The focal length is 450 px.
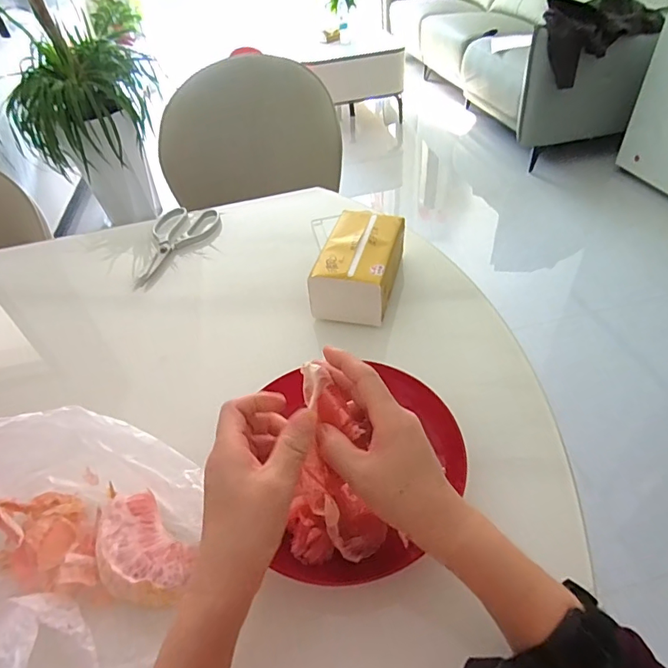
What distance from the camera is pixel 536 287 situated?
227.8 centimetres

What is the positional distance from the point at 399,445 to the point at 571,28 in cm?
188.5

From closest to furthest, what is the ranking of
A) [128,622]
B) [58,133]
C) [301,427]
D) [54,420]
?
[301,427] → [128,622] → [54,420] → [58,133]

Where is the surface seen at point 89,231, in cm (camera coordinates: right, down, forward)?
(-110.9, -46.6, 204.7)

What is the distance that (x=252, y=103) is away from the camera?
112.5 cm

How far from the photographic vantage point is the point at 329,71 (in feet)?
7.864

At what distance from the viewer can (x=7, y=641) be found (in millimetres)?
292

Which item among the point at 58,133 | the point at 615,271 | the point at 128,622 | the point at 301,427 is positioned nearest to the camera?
the point at 301,427

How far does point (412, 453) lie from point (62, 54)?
1891mm

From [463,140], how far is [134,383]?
7.202 feet

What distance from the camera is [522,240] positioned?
2.212 metres

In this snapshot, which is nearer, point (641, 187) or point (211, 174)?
point (211, 174)

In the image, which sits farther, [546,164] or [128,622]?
[546,164]

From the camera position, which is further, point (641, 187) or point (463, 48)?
point (463, 48)

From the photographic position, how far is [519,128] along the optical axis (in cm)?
191.9

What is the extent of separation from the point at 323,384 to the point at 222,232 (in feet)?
1.466

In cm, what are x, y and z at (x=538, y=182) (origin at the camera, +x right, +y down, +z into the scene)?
(90.0, -66.6, 199.2)

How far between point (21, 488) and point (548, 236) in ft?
7.234

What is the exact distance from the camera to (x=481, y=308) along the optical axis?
536mm

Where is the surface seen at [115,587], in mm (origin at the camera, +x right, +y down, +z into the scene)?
(-161, 187, 333)

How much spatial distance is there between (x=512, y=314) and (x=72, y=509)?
7.867 feet

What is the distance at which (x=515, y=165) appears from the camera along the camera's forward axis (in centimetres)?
206.2

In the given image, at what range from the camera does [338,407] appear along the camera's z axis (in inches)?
13.02
